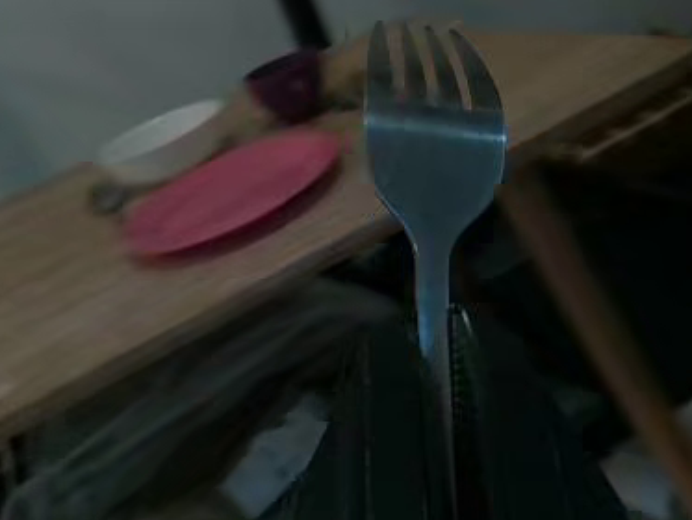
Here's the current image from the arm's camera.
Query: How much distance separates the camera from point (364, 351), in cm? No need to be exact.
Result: That's 9 cm.
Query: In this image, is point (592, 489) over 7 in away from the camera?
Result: No.
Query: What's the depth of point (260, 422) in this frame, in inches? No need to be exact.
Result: 33 in, roughly.
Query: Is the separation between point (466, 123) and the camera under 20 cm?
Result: Yes.
